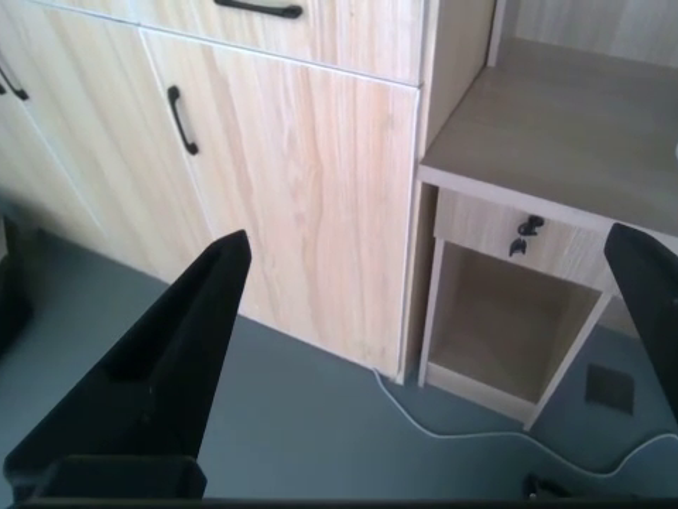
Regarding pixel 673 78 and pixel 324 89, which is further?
pixel 673 78

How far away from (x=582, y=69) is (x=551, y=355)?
580mm

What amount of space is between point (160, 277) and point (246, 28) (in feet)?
2.723

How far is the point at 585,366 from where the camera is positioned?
3.628ft

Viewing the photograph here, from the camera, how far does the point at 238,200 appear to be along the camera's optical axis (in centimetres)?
88.8

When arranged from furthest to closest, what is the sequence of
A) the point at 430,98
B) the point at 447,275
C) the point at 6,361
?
the point at 6,361 → the point at 447,275 → the point at 430,98

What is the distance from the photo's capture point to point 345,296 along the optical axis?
0.942 m

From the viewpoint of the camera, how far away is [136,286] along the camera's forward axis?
1.345m

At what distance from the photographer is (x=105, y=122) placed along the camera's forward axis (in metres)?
0.918

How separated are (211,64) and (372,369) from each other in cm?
77.5

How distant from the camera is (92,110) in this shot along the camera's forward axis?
35.94 inches

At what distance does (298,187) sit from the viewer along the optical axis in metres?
0.789

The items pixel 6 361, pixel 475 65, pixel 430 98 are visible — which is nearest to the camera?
pixel 430 98

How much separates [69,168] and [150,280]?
1.217 feet

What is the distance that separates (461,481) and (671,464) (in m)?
0.475

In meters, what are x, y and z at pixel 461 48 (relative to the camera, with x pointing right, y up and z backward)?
(0.175, 0.292, -0.652)

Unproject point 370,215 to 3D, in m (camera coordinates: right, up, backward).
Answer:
(0.054, 0.062, -0.756)

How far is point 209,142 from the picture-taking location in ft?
2.679

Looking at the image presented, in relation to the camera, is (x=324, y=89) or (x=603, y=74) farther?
(x=603, y=74)

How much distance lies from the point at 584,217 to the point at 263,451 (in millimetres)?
839

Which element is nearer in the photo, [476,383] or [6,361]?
[476,383]

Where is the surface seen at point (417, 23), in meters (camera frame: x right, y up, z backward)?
(0.089, 0.260, -0.521)

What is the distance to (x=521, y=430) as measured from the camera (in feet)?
3.400
